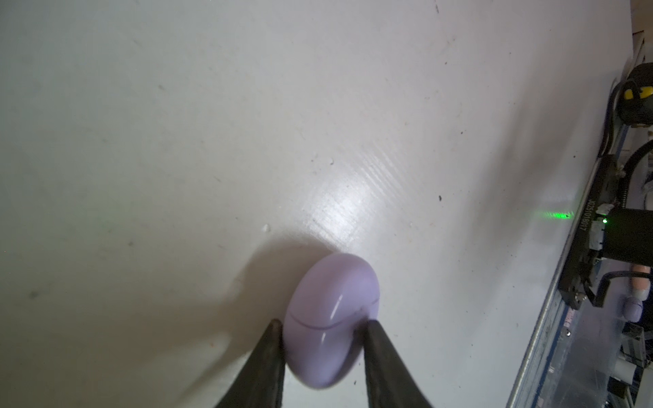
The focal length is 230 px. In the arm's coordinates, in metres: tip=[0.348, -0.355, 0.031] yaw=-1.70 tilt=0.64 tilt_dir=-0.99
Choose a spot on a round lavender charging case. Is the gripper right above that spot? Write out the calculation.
Round lavender charging case: at (334, 302)
Spot straight below the gripper: (324, 334)
Error right in the picture: about -0.001 m
Error up in the picture: about 0.018 m
Picture right, in the arm's axes = (cos(yaw), sin(yaw)) = (cos(-1.70), sin(-1.70)) = (-0.129, -0.992)
Picture up, in the arm's axes = (-sin(yaw), cos(yaw)) = (0.992, -0.129)
Move = error right * picture right + error up * picture up = -0.001 * (-0.129, -0.992) + 0.018 * (0.992, -0.129) = (0.018, -0.001) m
Target = tip + move = (0.348, -0.355) + (0.018, -0.001) = (0.366, -0.356) m
Length of the move = sqrt(0.018^2 + (-0.001)^2) = 0.018 m
Lined up (within 0.02 m)? 0.018 < 0.02, so yes
